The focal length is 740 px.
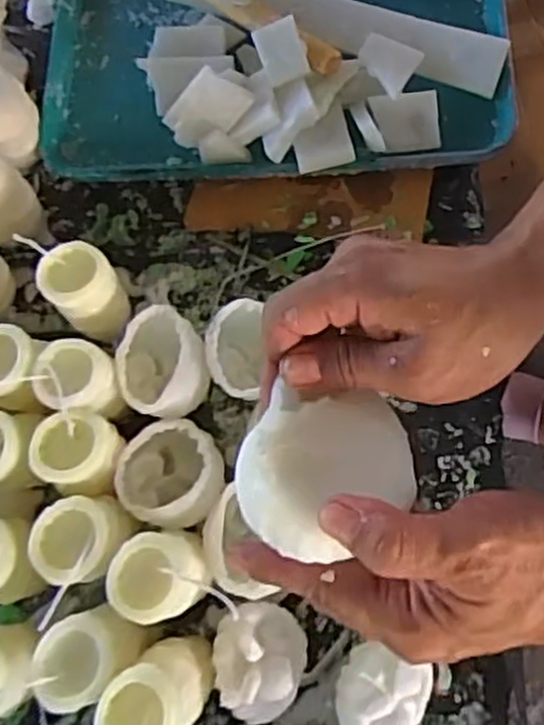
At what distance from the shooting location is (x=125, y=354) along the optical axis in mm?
619

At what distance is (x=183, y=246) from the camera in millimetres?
703

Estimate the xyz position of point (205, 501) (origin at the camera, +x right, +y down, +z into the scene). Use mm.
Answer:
(-45, 97, 610)

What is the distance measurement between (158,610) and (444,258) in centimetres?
33.5

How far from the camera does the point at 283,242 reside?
2.228ft

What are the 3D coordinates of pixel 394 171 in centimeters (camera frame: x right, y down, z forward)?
(11.4, -17.9, 66.5)

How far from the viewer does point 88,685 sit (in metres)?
0.55

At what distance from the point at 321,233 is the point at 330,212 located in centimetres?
2.3

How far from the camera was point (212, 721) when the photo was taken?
0.63 m

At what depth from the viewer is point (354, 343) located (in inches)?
13.30

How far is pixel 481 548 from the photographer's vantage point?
304mm

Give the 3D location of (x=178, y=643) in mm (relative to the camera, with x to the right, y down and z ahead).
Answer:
(-60, 190, 603)

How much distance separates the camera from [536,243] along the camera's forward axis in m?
0.33

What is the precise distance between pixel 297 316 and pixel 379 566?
105 millimetres

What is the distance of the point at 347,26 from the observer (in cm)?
67.4

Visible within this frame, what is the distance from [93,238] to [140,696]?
38.4 centimetres

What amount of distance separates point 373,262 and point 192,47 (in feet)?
1.56

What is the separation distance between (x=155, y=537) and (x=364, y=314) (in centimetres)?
29.6
